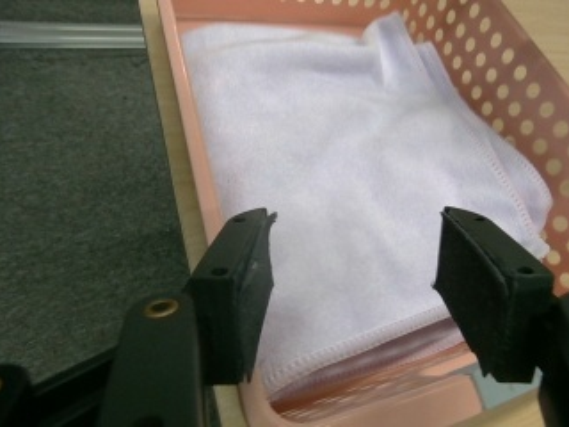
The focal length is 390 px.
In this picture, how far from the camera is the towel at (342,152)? approx. 20.9 centimeters
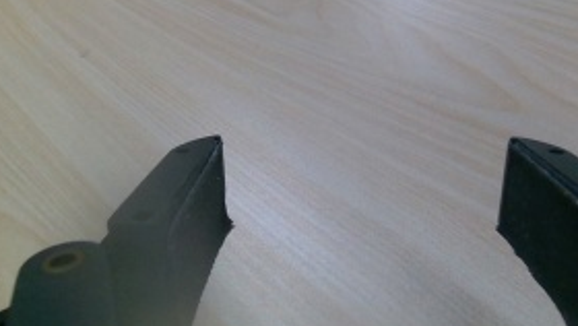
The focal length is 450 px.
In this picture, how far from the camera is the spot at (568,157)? approx. 8.4 centimeters
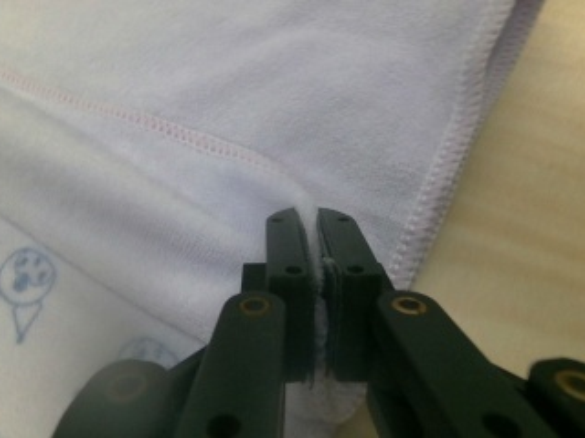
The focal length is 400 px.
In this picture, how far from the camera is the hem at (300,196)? approx. 12.1 centimeters
